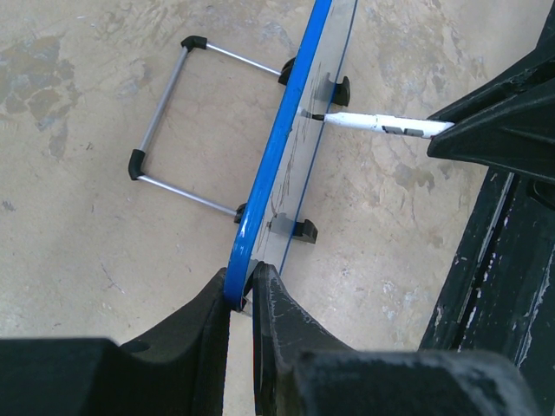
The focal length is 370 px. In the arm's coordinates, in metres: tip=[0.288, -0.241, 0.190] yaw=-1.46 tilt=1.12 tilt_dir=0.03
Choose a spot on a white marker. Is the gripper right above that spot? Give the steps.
White marker: at (380, 123)
Where the gripper would land: (247, 272)
Offset right in the image: about 0.075 m
Offset up in the image: about 0.085 m
Image right, in the arm's axes = (cos(yaw), sin(yaw)) = (cos(-1.46), sin(-1.46)) = (0.111, -0.994)
Image up, in the arm's axes = (-sin(yaw), cos(yaw)) = (0.994, 0.111)
Move = offset right * image right + offset up * image up = 0.075 * (0.111, -0.994) + 0.085 * (0.994, 0.111) = (0.093, -0.065) m
New position = tip + move = (0.288, -0.241) + (0.093, -0.065) = (0.381, -0.306) m
Length of the move = sqrt(0.093^2 + (-0.065)^2) = 0.113 m
Lined up (within 0.02 m)? 0.113 >= 0.02, so no
